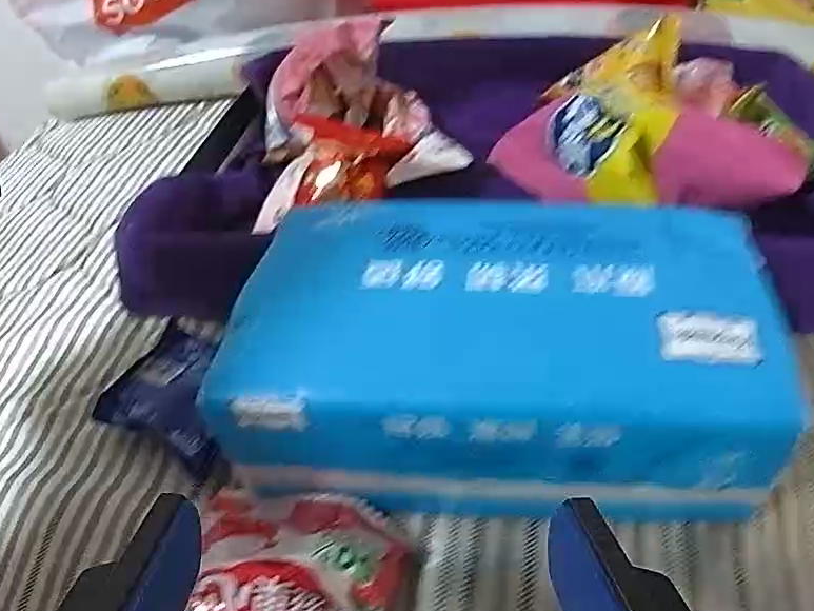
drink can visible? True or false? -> False
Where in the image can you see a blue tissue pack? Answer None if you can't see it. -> column 511, row 352
